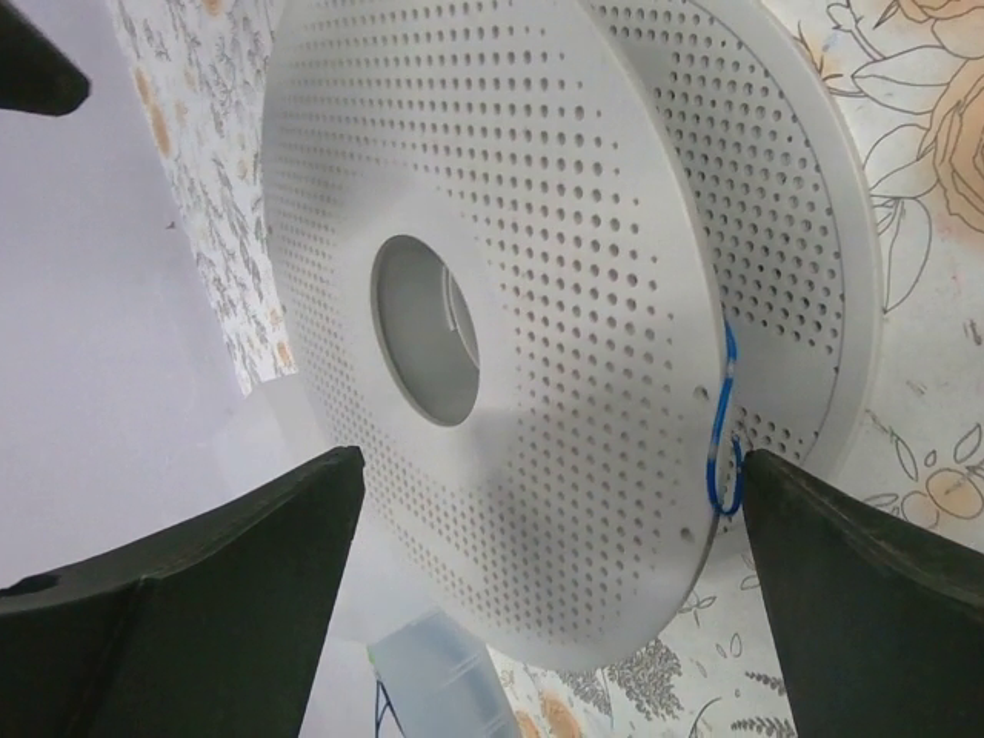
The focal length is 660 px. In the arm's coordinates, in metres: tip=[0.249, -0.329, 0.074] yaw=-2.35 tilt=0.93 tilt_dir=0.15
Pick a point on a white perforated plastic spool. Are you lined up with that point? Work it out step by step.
White perforated plastic spool: at (466, 137)
Going straight down, the gripper lands at: (557, 457)
Gap right in the image ≈ -0.025 m
Gap up in the image ≈ 0.068 m
Image right, in the arm's axes = (cos(yaw), sin(yaw)) = (cos(-2.35), sin(-2.35)) = (-0.703, -0.711)
Image up, in the arm's axes = (-sin(yaw), cos(yaw)) = (0.711, -0.703)
Move = gap right × image right + gap up × image up = -0.025 × (-0.703, -0.711) + 0.068 × (0.711, -0.703) = (0.066, -0.030) m
New position = tip + move = (0.249, -0.329) + (0.066, -0.030) = (0.315, -0.359) m
Distance to move = √(0.066² + (-0.030)²) = 0.072 m
Lined up (within 0.02 m)? 0.072 ≥ 0.02, so no
